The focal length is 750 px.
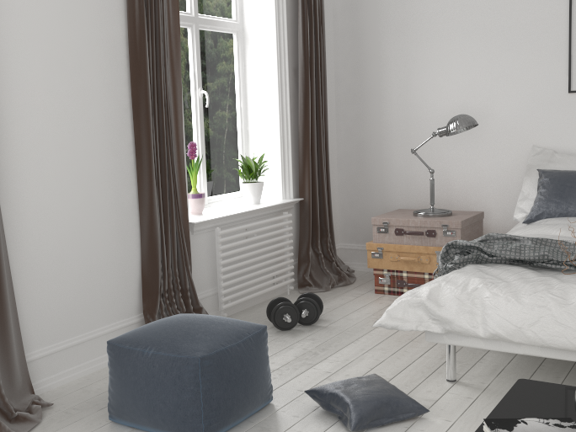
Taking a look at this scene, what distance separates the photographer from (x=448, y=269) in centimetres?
371

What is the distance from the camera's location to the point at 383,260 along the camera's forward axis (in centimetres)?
532

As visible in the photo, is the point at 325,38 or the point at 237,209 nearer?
the point at 237,209

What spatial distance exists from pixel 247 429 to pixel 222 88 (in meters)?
2.94

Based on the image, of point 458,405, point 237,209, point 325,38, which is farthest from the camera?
point 325,38

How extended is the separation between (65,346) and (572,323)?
237 cm

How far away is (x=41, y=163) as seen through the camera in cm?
355

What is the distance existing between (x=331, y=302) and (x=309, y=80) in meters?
1.64

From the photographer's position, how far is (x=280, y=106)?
546 cm

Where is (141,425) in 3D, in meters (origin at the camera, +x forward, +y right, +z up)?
(3.06, -0.61, -0.87)

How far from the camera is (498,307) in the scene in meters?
3.29

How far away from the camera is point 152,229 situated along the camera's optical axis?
4.14 meters

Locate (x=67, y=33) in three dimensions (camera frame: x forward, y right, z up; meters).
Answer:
(3.66, -1.09, 0.91)

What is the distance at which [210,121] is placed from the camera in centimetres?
529

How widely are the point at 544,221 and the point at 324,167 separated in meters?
1.73

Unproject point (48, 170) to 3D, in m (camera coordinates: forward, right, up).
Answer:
(3.59, -1.17, 0.22)

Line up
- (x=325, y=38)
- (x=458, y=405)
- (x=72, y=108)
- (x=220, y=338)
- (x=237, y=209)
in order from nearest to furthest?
(x=220, y=338) → (x=458, y=405) → (x=72, y=108) → (x=237, y=209) → (x=325, y=38)

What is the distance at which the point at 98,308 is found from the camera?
3.91 meters

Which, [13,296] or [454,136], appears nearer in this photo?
[13,296]

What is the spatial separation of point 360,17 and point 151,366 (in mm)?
3835

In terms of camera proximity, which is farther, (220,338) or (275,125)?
(275,125)

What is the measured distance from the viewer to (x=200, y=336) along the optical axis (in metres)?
3.07

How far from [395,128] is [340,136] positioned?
1.59 ft
